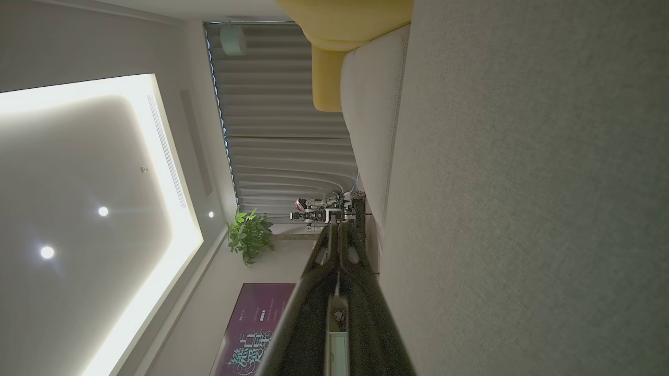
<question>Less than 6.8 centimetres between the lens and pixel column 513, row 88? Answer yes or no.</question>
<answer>no</answer>
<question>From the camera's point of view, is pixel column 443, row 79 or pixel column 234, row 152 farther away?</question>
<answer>pixel column 234, row 152</answer>
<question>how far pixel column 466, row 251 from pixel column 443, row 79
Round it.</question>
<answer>16 centimetres</answer>
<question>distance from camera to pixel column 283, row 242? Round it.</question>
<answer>414 centimetres</answer>
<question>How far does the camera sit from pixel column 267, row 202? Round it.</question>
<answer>461 centimetres</answer>
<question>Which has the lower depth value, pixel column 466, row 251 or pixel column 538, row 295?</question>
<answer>pixel column 538, row 295</answer>
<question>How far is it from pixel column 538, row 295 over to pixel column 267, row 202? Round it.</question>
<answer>465 centimetres</answer>
